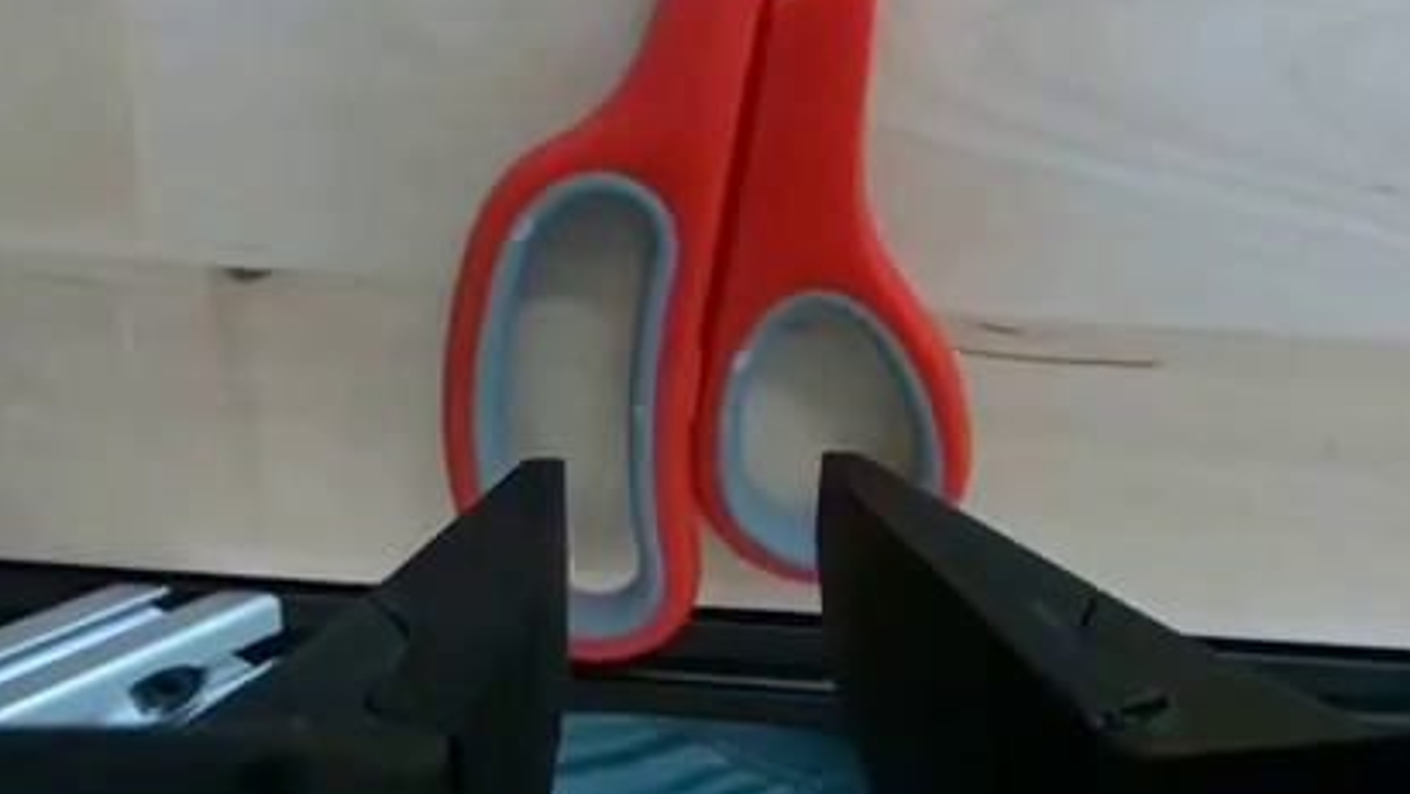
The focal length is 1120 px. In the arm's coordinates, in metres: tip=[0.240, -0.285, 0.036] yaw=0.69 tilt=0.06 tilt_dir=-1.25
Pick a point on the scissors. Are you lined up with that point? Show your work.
Scissors: at (720, 142)
Where the gripper would land: (691, 317)
Offset right in the image ≈ 0.003 m
Offset up in the image ≈ 0.024 m
Image right, in the arm's axes = (cos(yaw), sin(yaw)) = (cos(0.69), sin(0.69)) = (0.771, 0.637)
Image up, in the arm's axes = (-sin(yaw), cos(yaw)) = (-0.637, 0.771)
Move = offset right × image right + offset up × image up = 0.003 × (0.771, 0.637) + 0.024 × (-0.637, 0.771) = (-0.013, 0.020) m
Target = tip + move = (0.240, -0.285) + (-0.013, 0.020) = (0.227, -0.265) m
Distance to move = √((-0.013)² + 0.020²) = 0.024 m
Lined up (within 0.02 m)? 0.024 ≥ 0.02, so no
